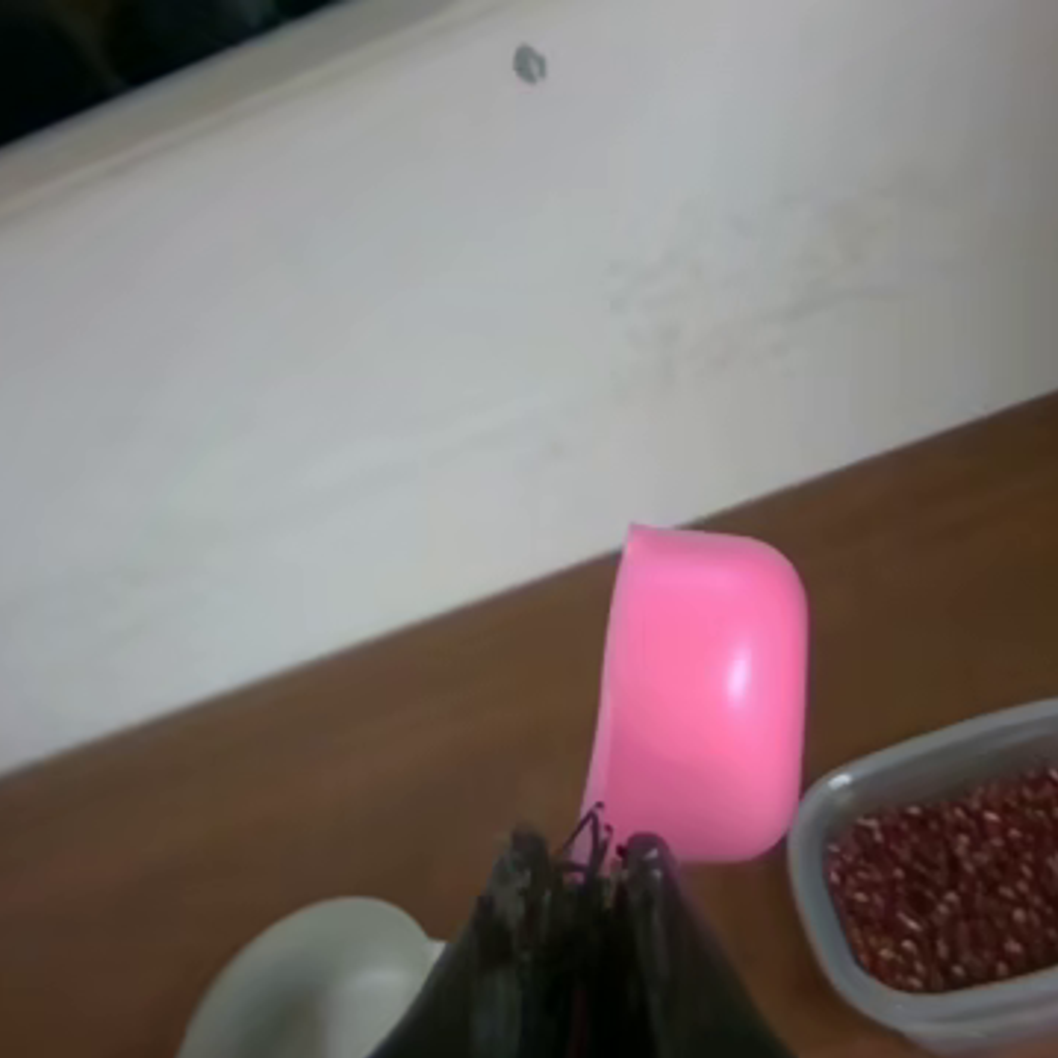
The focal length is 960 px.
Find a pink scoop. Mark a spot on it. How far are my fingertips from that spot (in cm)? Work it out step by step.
Where the fingertips would meet: at (599, 879), depth ≈ 9.5 cm
Pink scoop: at (691, 782), depth ≈ 10.7 cm
Forward = object depth − fingertip depth = 10.7 − 9.5 = 1.2 cm
Right of the fingertips ≈ 1.0 cm
Down from the fingertips ≈ -0.6 cm
Straight-line distance = √(forward² + right² + down²) = √(1.2² + 1.0² + (-0.6)²) = 1.7 cm
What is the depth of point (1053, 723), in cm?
40.7
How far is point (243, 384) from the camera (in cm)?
61.9
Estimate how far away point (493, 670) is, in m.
0.668
